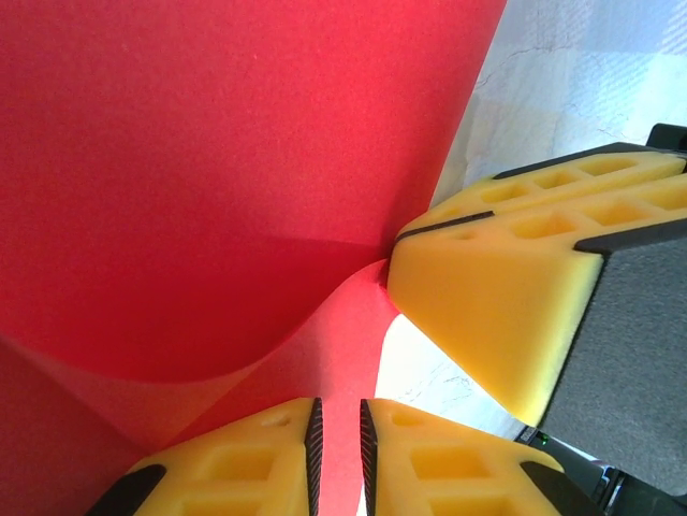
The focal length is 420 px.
dist the paper at (215, 161) to the surface at (357, 56)	0.030 m.
3D distance between the surface at (157, 453) and the surface at (544, 343)	0.065 m.
the surface at (540, 151) depth (from camera)	0.144 m.
the surface at (357, 56) range from camera	0.067 m.
camera range to the paper at (215, 161)	0.055 m.
camera-to-surface at (310, 444) distance	0.076 m.
range to the surface at (646, 477)	0.077 m.
spatial distance the surface at (535, 420) to the surface at (540, 151)	0.102 m.
